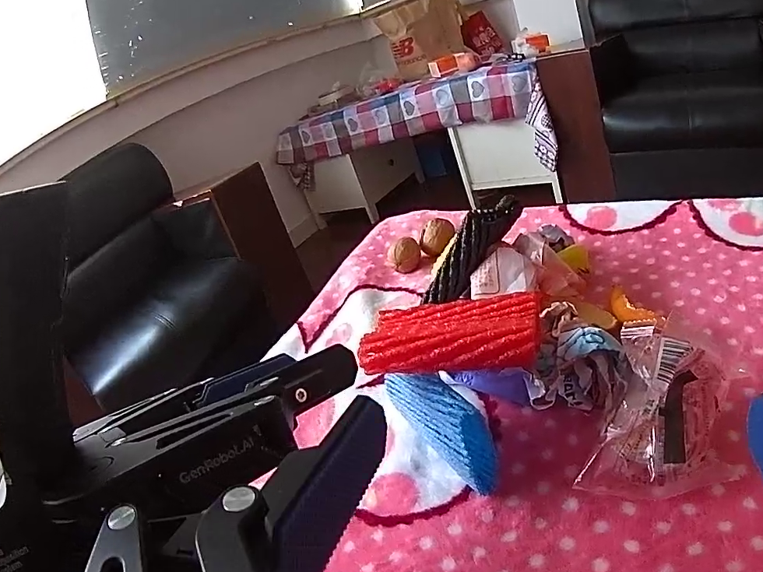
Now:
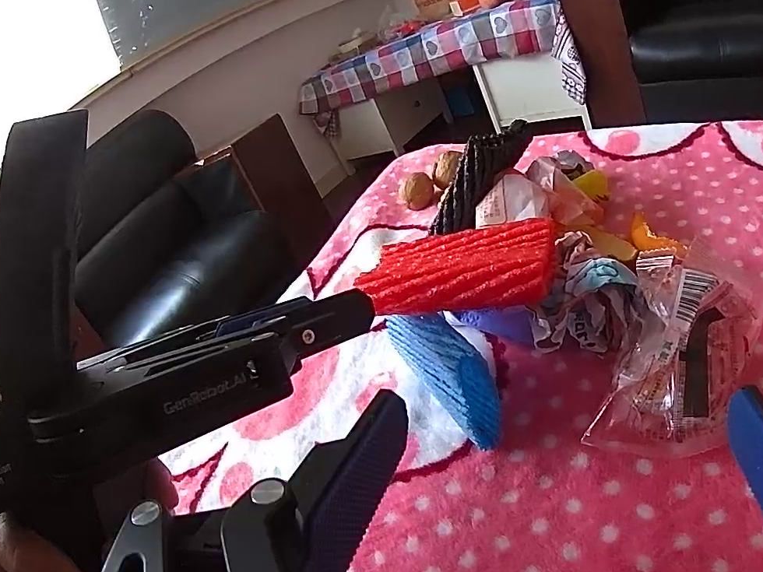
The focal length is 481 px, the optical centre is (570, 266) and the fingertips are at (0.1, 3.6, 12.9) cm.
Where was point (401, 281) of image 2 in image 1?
[402, 343]
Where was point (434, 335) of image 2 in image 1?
[435, 394]
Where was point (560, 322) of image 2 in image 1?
[553, 383]
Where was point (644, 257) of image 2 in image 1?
[627, 327]
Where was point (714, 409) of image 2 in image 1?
[690, 457]
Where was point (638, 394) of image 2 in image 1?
[624, 444]
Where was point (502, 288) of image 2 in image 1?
[498, 351]
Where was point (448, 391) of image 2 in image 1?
[450, 444]
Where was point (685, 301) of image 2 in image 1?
[664, 365]
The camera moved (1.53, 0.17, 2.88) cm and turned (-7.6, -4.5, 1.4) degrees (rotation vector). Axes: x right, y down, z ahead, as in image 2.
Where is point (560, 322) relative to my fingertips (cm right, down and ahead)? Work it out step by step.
In image 1: (553, 383)
Lens distortion: small
Without the rotation = (553, 383) rotated by (7.6, 4.5, -1.4) degrees = (593, 317)
Shift in x = 593 - 560 = 33 px
Pixels from centre = 593 - 570 = 23 px
Depth = (focal length * move right - pixels from centre * move ahead) / shift = (481 * 1.53 - 23 * 2.88) / 33 = (735.93 - 66.24) / 33 = 669.69 / 33 = 20.3 cm
Right of the camera = (x - centre x) * depth / focal length = (560 - 570) * 20.3 / 481 = -0.4 cm
Down from the camera = (y - centre y) * depth / focal length = (322 - 266) * 20.3 / 481 = 2.4 cm
From the fingertips = (right, down, depth) - fingertips = (-0.4, 2.4, 20.3) - (0.1, 3.6, 12.9) = (-0.5, -1.2, 7.4) cm
If I closed now, would that point be between the fingertips? no
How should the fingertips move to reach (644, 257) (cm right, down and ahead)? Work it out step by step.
In image 1: (627, 327)
Lens distortion: small
Without the rotation = (627, 327) rotated by (7.6, 4.5, -1.4) degrees = (666, 261)
Shift in x = 666 - 644 = 22 px
Pixels from centre = 666 - 570 = 96 px
Depth = (focal length * move right - pixels from centre * move ahead) / shift = (481 * 1.53 - 96 * 2.88) / 22 = (735.93 - 276.48) / 22 = 459.45 / 22 = 20.9 cm
Right of the camera = (x - centre x) * depth / focal length = (644 - 570) * 20.9 / 481 = 3.2 cm
Down from the camera = (y - centre y) * depth / focal length = (257 - 266) * 20.9 / 481 = -0.4 cm
From the fingertips = (right, down, depth) - fingertips = (3.2, -0.4, 20.9) - (0.1, 3.6, 12.9) = (3.1, -4.0, 8.0) cm
If I closed now, would that point be between the fingertips? no
